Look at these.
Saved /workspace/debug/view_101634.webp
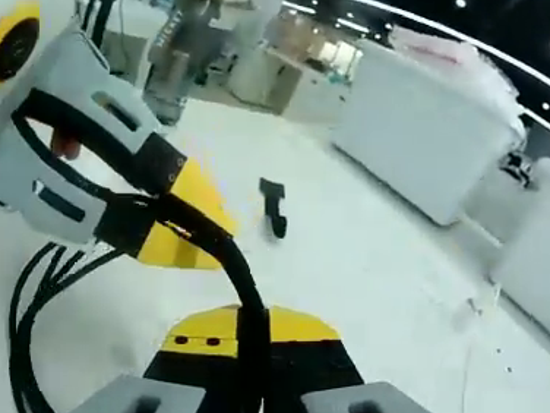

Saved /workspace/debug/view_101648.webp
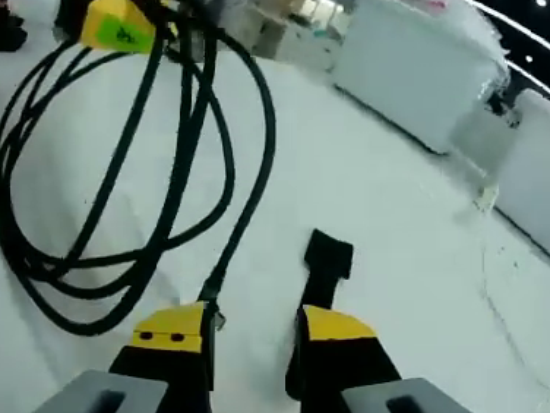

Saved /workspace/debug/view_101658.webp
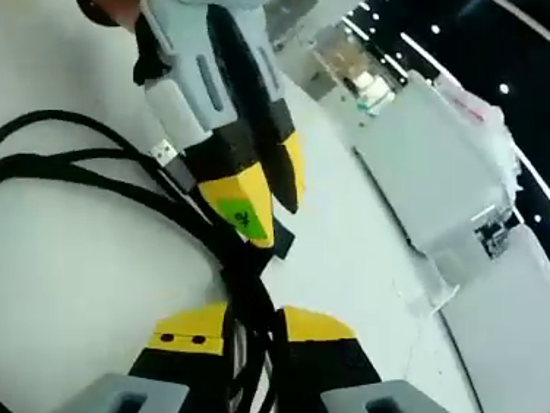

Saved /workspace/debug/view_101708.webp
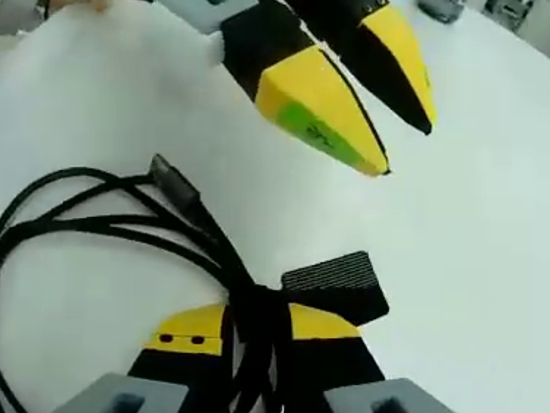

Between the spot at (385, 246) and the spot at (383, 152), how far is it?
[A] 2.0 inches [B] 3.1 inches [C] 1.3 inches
B
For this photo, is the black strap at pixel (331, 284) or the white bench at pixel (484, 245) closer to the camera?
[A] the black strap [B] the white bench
A
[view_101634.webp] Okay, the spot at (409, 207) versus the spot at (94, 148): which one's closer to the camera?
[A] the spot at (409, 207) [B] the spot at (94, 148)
B
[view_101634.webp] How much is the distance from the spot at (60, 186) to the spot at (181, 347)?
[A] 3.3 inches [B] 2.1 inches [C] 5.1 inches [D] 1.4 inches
A
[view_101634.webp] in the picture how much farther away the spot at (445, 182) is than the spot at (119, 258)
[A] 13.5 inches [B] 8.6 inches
A
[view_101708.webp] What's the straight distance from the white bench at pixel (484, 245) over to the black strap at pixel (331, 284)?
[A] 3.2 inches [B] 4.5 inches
B
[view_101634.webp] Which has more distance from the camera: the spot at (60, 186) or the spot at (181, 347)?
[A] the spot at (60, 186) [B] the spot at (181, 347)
A
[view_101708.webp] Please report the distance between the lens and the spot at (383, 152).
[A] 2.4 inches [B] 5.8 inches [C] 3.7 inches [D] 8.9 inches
C
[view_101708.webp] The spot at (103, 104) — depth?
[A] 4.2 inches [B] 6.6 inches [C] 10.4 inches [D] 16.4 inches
B
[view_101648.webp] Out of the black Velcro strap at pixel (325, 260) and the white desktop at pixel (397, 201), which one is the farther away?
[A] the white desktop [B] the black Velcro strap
A
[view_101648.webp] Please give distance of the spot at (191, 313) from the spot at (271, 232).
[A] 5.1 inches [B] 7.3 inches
A
